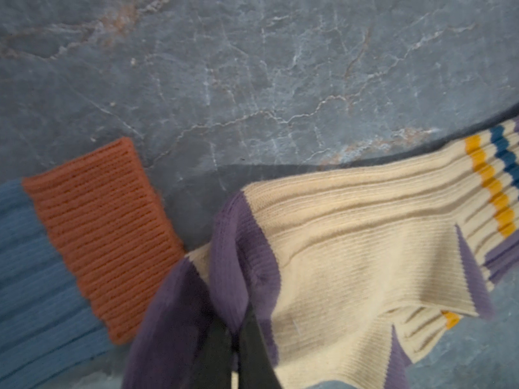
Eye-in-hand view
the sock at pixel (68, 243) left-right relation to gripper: Left
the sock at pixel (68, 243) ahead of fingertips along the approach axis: 0.6 cm
